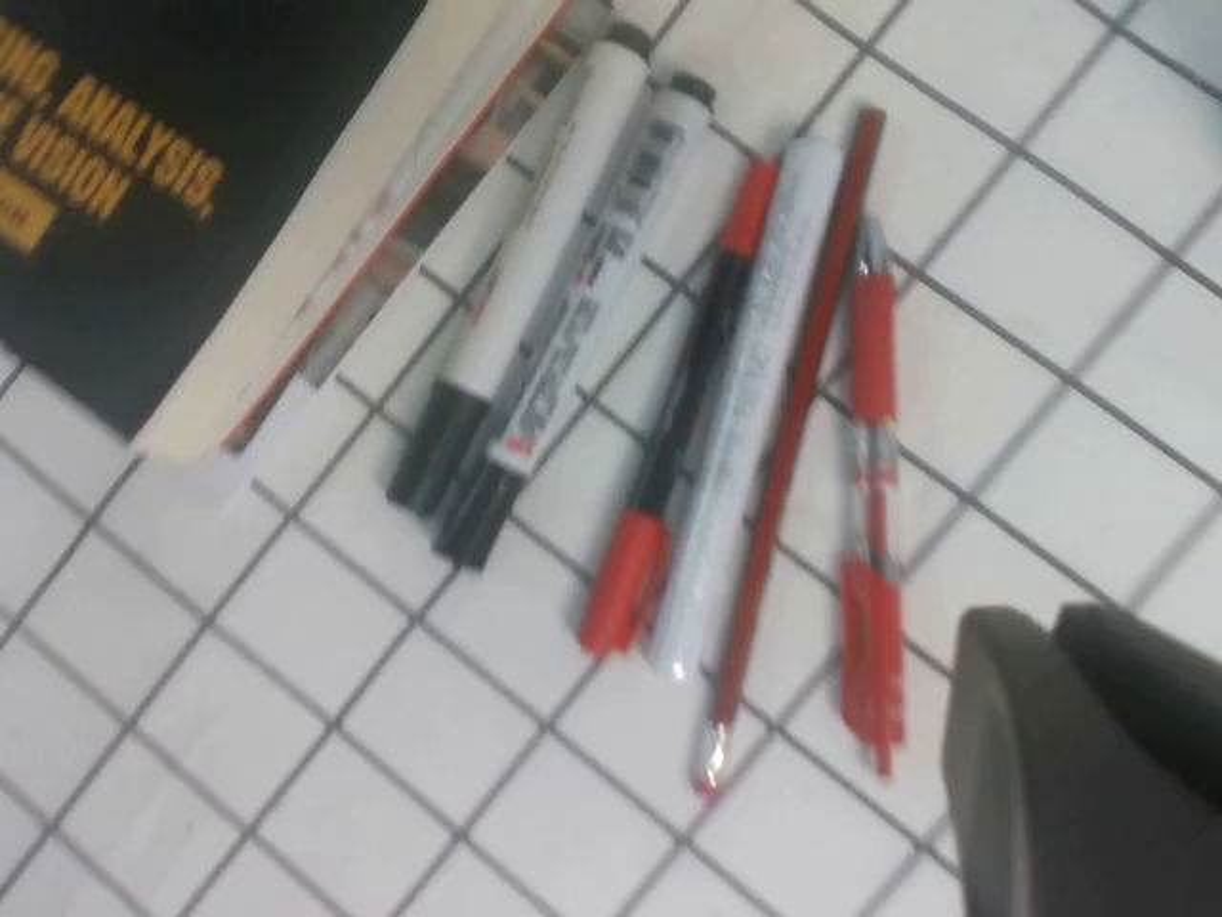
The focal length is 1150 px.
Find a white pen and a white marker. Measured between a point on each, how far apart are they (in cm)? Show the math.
White pen: at (613, 77), depth ≈ 31.2 cm
White marker: at (701, 568), depth ≈ 30.6 cm
Gap in the image plane ≈ 13.4 cm
Depth gap = 31.2 - 30.6 = 0.6 cm
Total distance = √(gap in the image plane² + depth gap²) = √(13.4² + 0.6²) = 13.4 cm
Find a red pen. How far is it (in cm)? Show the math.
Position in the image: (871, 702)
Opposite edges: (873, 218), (873, 749)
Span in pixels = 749 - 218 = 531 px
Physical span ≈ 14.0 cm
Depth = focal length × physical span / span in pixels = 1150 × 14.0 / 531 = 30.3 cm
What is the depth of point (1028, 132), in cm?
30.5
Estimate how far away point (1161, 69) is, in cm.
29.9
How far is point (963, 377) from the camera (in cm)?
30.6
